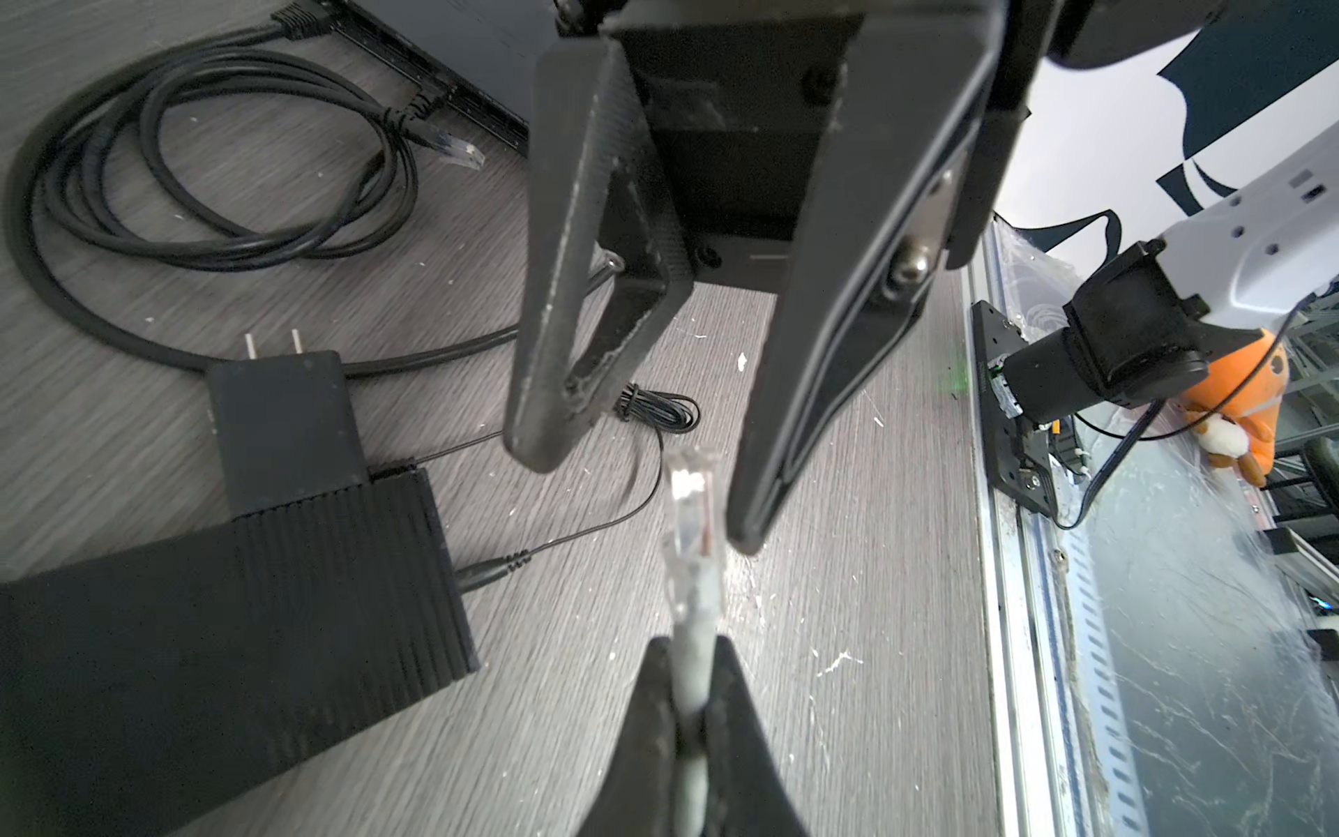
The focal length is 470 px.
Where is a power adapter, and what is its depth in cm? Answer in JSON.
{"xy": [282, 427], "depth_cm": 15.0}
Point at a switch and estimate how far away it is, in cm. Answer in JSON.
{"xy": [217, 616], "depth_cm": 12.6}
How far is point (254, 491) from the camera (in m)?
0.14
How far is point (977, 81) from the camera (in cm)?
6.6
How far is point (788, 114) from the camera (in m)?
0.09
